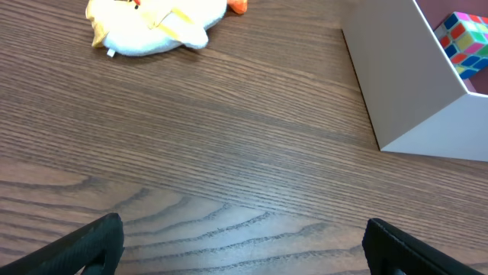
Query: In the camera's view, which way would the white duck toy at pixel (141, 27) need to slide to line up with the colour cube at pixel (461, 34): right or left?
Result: right
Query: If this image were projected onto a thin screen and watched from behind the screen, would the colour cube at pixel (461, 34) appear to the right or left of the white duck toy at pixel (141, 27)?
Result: left
